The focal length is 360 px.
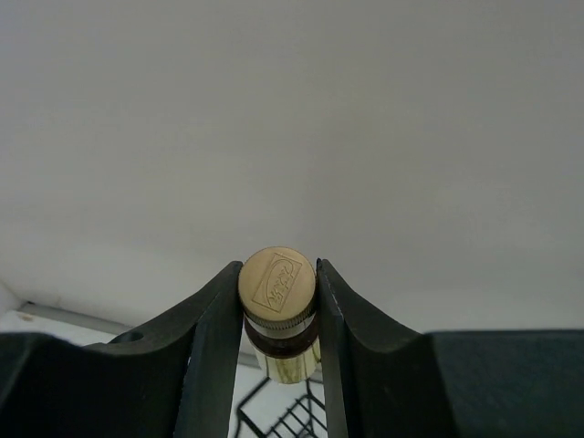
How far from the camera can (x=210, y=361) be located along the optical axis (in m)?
0.088

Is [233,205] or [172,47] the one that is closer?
[172,47]

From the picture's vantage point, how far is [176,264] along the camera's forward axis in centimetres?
49.8

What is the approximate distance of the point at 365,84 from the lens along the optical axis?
0.913 ft

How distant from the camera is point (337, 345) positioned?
84mm

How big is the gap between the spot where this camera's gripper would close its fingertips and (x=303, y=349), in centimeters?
3.8

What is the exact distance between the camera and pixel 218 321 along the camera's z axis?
97 millimetres

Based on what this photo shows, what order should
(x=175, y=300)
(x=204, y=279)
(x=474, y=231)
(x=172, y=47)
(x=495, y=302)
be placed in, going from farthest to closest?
1. (x=175, y=300)
2. (x=204, y=279)
3. (x=495, y=302)
4. (x=474, y=231)
5. (x=172, y=47)

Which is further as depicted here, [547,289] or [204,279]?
[204,279]

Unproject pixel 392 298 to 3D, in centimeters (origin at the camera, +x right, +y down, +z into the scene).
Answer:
(11.9, 9.2, 43.1)

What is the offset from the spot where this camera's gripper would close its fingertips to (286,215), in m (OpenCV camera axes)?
(-0.003, -0.026, 0.239)

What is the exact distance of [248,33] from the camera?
0.901ft

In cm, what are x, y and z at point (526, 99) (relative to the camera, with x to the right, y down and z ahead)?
(16.8, -8.8, 25.7)

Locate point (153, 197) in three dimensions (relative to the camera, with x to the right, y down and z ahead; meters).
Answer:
(-0.164, -0.028, 0.421)

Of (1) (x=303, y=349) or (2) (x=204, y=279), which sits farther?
(2) (x=204, y=279)

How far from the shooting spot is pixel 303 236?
0.402 meters

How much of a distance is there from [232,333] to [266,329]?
0.014 metres

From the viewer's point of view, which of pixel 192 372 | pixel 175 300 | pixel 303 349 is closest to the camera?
pixel 192 372

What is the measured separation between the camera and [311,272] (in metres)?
0.126

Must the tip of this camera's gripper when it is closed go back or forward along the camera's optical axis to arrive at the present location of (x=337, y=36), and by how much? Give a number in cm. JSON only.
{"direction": "forward", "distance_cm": 11.2}

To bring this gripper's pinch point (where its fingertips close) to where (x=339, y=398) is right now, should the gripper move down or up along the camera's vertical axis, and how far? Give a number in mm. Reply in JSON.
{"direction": "down", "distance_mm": 21}

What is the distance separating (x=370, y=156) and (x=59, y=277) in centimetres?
57.4

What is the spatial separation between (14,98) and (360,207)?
0.378 m

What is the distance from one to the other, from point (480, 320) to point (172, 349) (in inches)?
17.27

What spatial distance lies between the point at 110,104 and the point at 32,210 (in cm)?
26.2

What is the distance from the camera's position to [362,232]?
0.376m

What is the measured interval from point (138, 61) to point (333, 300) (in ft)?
1.004
